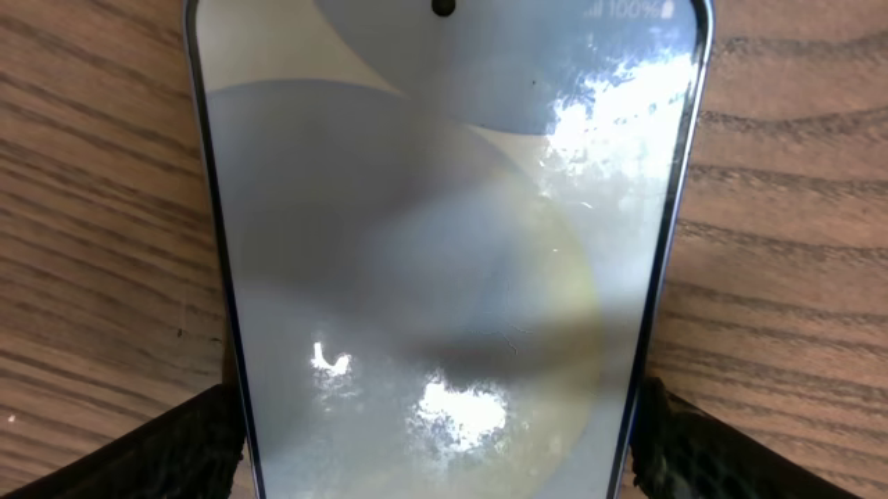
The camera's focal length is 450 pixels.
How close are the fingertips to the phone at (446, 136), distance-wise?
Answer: ~5.7 cm.
